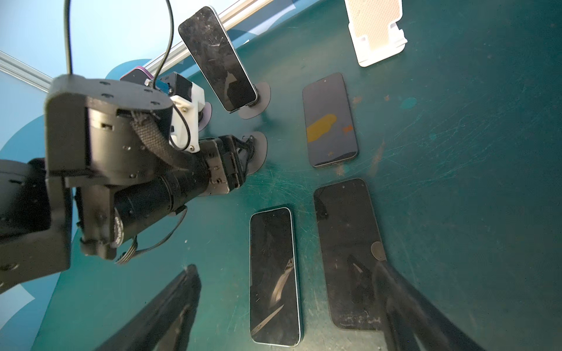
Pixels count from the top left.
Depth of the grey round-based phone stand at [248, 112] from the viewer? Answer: 40.7 centimetres
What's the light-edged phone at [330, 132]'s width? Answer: 7.0 centimetres
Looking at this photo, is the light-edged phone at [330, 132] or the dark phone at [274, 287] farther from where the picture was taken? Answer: the light-edged phone
